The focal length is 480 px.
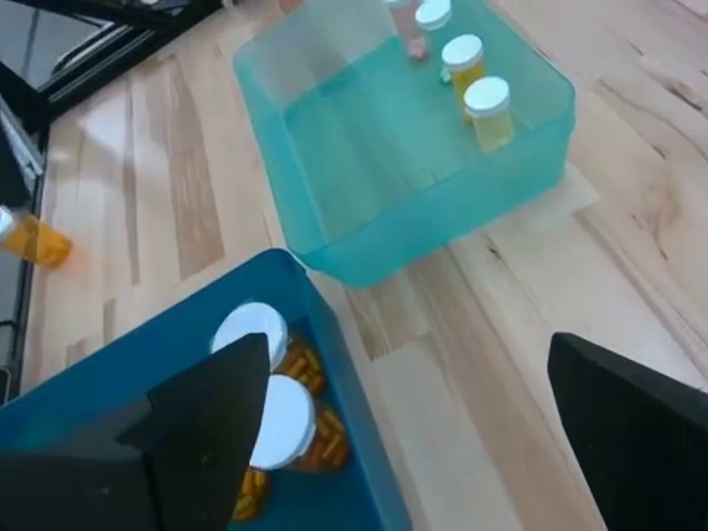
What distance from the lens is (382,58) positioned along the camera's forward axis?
0.45 m

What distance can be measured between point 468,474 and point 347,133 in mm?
291

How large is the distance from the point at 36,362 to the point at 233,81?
0.35 metres

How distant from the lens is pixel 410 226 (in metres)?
0.29

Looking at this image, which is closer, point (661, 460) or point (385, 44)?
point (661, 460)

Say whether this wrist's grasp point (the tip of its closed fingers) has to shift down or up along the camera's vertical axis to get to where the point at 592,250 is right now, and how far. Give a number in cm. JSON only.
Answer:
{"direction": "up", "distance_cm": 2.9}

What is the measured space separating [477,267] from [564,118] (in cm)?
10.2

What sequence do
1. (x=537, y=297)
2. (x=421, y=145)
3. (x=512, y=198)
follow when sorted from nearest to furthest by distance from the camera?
(x=537, y=297) < (x=512, y=198) < (x=421, y=145)

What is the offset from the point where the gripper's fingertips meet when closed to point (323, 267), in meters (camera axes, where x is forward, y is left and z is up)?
(0.191, 0.031, 0.019)

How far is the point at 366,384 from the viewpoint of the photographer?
30.3 cm

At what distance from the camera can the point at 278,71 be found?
1.484 ft

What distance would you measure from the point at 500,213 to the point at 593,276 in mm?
72

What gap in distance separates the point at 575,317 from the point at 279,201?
203mm

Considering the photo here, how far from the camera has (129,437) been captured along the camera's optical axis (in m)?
0.06

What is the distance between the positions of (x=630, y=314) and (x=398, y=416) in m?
0.14

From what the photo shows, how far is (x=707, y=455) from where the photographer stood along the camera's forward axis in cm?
5.9

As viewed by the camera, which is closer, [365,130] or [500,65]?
[500,65]

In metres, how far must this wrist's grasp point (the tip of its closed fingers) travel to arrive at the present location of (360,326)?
0.22

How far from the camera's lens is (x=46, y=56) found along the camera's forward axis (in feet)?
2.34

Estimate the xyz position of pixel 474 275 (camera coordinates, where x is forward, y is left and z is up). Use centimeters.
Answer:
(30.8, -7.7, -0.6)

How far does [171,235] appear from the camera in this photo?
0.46m

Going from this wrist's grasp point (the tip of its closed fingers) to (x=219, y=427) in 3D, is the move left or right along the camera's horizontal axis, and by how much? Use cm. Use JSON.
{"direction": "left", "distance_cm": 3.5}

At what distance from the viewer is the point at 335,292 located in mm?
347

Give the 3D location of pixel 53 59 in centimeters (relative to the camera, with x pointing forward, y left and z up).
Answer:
(72.7, 45.1, 30.9)

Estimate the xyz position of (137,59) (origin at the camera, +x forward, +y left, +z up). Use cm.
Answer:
(67.3, 30.0, 28.6)

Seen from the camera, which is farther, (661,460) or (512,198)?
(512,198)

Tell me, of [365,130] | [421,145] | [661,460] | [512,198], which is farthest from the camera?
[365,130]
